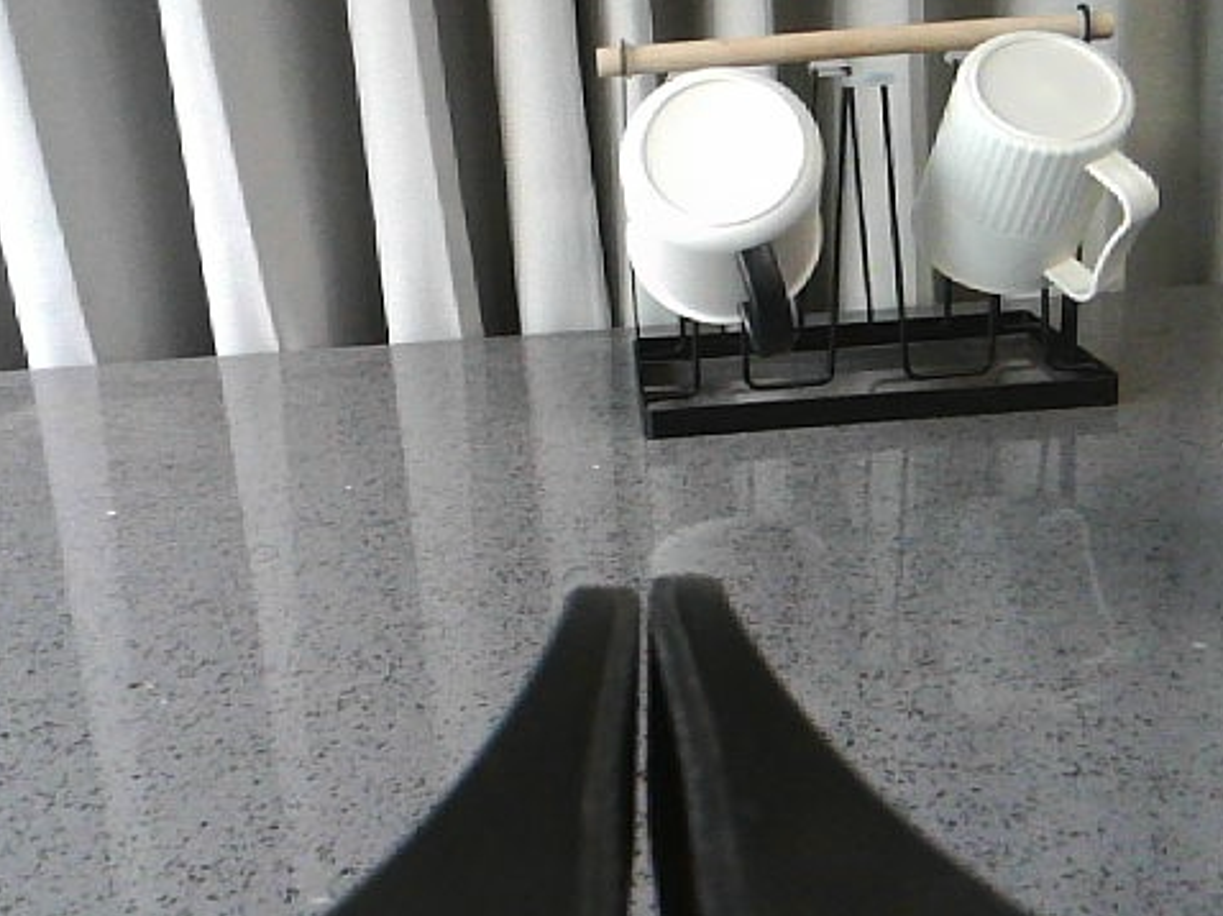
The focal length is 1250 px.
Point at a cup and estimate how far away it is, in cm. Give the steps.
Location: (1040, 108)
Edge pixels: (1008, 293), (1086, 44)
Size in the image = √((1086 - 1008)² + (293 - 44)²) = 261 px
Physical size ≈ 11.8 cm
Depth = focal length · physical size / size in the image = 1250 · 11.8 / 261 = 56.5 cm
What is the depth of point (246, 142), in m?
0.759
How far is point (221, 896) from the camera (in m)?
0.305
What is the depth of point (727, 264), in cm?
54.6
